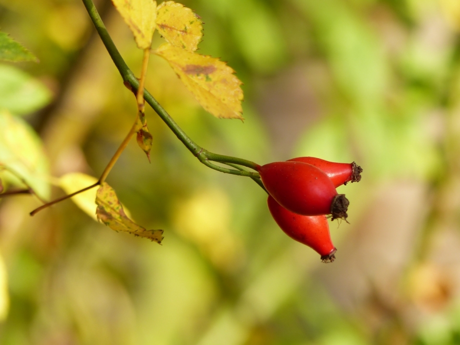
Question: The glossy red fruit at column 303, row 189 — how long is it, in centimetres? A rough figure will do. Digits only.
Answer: 2

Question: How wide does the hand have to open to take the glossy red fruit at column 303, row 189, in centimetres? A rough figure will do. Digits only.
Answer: 1

